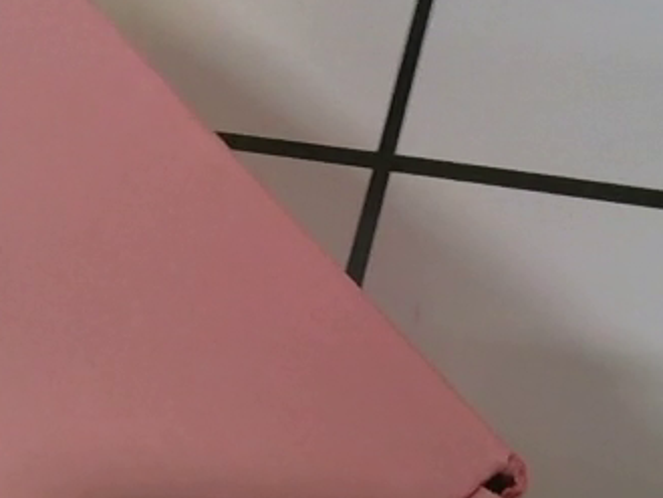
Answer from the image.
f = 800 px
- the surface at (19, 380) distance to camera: 4.3 in
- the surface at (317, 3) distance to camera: 7.2 in
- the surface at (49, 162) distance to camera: 4.9 in
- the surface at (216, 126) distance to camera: 6.8 in
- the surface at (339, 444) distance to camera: 3.9 in
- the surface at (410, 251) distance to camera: 6.0 in
